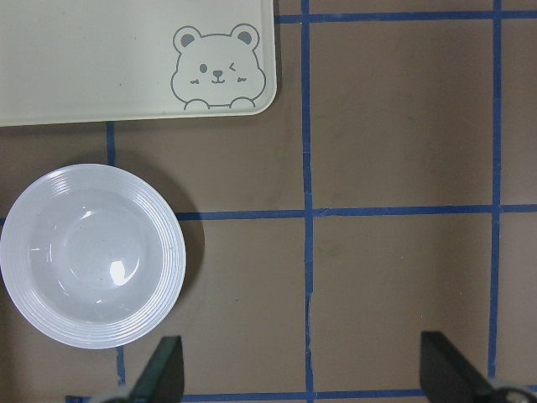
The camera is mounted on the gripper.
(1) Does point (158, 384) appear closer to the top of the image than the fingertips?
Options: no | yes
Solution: no
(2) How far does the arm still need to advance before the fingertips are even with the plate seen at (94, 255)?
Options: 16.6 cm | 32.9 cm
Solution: 32.9 cm
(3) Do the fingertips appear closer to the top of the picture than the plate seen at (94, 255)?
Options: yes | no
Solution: no
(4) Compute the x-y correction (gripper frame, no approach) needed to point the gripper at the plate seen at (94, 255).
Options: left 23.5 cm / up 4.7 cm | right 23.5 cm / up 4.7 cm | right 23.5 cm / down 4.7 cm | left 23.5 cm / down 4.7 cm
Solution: left 23.5 cm / down 4.7 cm
